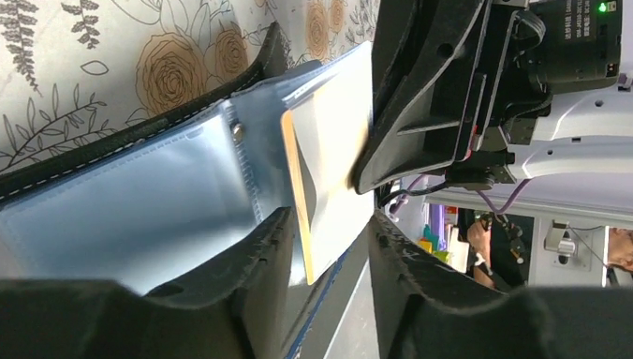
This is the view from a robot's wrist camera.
Input: Camera distance of the spot at (458, 251)?
1. 2.935 metres
2. 1.465 metres
Output: 2. 1.465 metres
Input: How much larger is the depth of the spot at (592, 31) than that of the spot at (240, 197)?
1. 0.091 metres
2. 0.051 metres
Output: 1. 0.091 metres
Input: How far does the camera sit from the spot at (496, 158)?
1. 0.111 metres
2. 0.842 metres
3. 0.218 metres
4. 0.429 metres
Output: 4. 0.429 metres
Input: I'd like the distance from the camera to the spot at (566, 82).
1. 0.272 metres
2. 0.391 metres
3. 0.190 metres
4. 0.132 metres
Output: 1. 0.272 metres
Input: Guess how far the spot at (90, 129) is from the lens.
1. 0.130 metres
2. 0.062 metres
3. 0.270 metres
Output: 1. 0.130 metres
